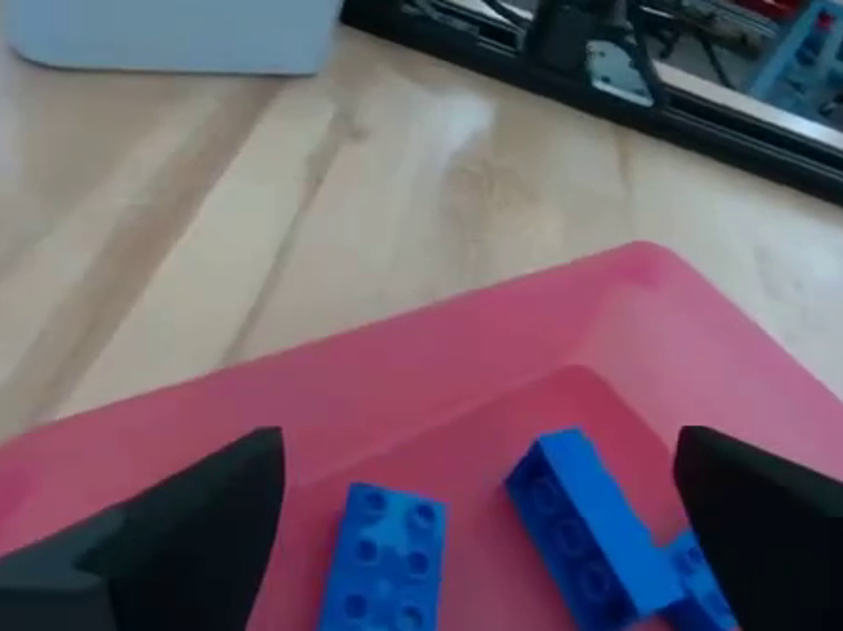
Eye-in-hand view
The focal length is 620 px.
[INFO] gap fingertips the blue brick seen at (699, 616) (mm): 142
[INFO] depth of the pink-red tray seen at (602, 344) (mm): 280
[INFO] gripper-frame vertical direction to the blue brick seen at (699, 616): down
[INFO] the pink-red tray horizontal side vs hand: right
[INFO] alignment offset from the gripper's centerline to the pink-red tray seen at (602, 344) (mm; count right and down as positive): [71, 42]
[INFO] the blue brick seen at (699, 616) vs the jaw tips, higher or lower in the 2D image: lower
